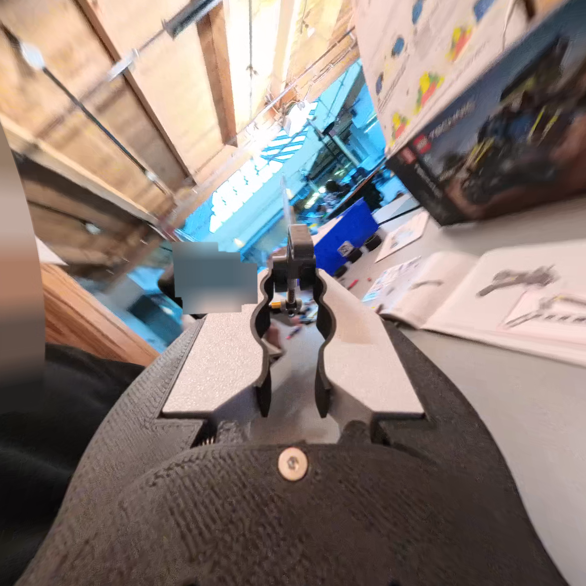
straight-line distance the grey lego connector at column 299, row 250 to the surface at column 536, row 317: 6.6 in
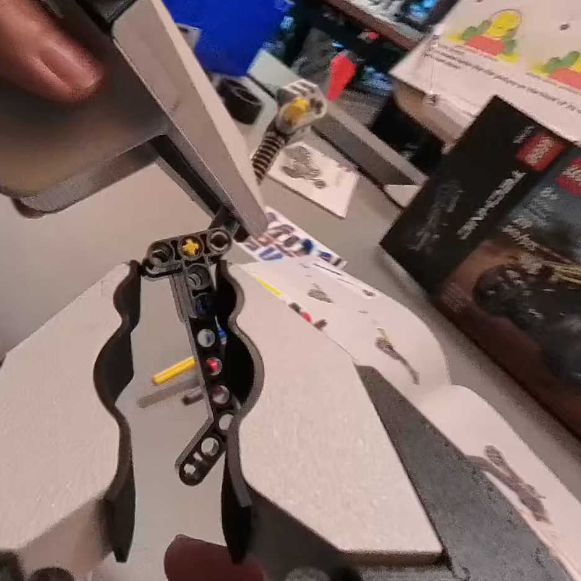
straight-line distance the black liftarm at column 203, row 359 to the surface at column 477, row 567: 3.1 in
